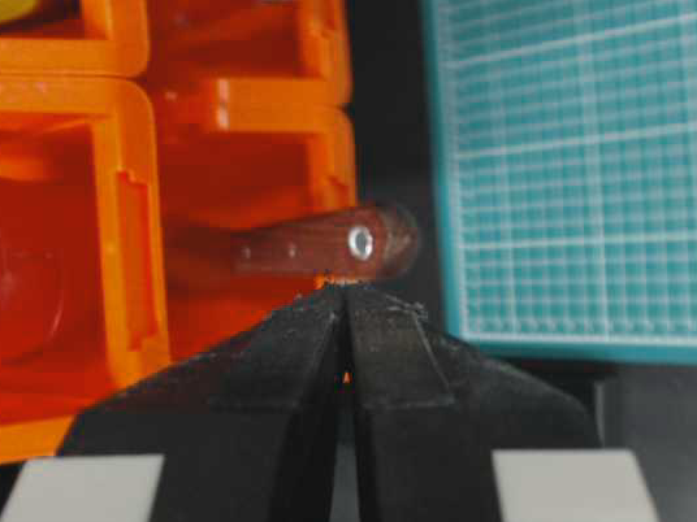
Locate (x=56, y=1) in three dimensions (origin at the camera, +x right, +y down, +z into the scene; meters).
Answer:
(-0.090, -0.080, 0.256)

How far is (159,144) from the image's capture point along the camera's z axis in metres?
0.325

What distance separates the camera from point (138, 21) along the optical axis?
0.242m

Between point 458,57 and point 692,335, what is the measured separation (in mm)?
191

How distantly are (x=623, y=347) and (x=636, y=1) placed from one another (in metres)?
0.168

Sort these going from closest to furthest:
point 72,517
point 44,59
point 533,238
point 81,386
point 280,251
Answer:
point 72,517 < point 44,59 < point 81,386 < point 280,251 < point 533,238

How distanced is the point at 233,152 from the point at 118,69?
0.118 metres

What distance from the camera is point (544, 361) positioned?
43.3cm

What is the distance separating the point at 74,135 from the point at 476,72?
248 millimetres

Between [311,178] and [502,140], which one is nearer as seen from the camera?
[311,178]

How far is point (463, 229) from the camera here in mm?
458

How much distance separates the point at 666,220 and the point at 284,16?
202mm

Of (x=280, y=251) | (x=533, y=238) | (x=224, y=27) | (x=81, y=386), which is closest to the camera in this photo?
(x=81, y=386)

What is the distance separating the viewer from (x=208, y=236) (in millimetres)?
361

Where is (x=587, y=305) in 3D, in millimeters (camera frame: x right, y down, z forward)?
(121, 23, 417)

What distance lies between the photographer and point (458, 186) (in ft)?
1.504

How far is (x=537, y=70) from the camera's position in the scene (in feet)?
1.400

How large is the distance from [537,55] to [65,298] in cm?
26.2

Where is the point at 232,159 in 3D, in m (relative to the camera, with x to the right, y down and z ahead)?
(-0.051, -0.045, 0.365)

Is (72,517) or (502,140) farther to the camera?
(502,140)

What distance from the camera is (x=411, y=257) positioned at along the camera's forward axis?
0.273 metres

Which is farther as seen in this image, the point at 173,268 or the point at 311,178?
the point at 173,268

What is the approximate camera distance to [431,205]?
0.470 metres
